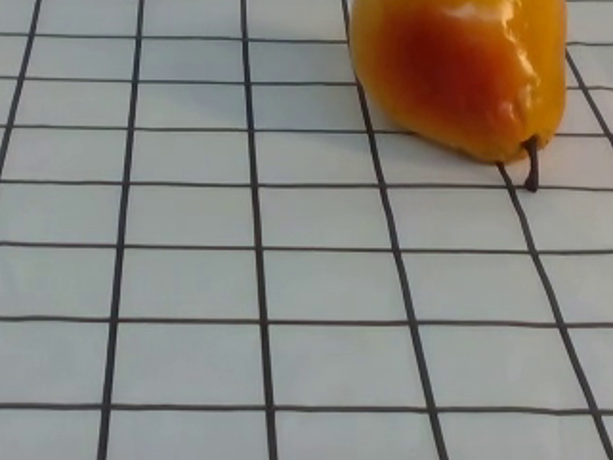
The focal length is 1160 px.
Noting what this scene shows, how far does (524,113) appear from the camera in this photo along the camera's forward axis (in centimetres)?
44.6

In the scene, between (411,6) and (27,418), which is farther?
(411,6)

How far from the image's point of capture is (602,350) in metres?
0.386

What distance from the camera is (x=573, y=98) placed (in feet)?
1.710

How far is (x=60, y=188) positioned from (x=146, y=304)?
77mm

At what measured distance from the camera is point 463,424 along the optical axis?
0.352 metres

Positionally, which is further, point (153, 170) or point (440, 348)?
point (153, 170)

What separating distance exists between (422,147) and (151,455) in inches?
7.83

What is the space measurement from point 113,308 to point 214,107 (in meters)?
0.137

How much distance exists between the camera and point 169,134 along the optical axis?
0.474 meters

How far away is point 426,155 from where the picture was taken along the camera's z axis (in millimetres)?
475

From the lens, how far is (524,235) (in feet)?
1.429

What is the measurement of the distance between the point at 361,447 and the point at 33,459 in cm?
9.6

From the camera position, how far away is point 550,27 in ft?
1.451

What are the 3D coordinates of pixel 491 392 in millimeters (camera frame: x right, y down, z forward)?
(58, 51, 364)

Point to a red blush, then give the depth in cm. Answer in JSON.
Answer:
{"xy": [461, 35], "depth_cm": 43.5}

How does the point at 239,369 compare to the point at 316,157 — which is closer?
the point at 239,369

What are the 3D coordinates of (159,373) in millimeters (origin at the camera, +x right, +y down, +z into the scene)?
(-46, 45, 361)
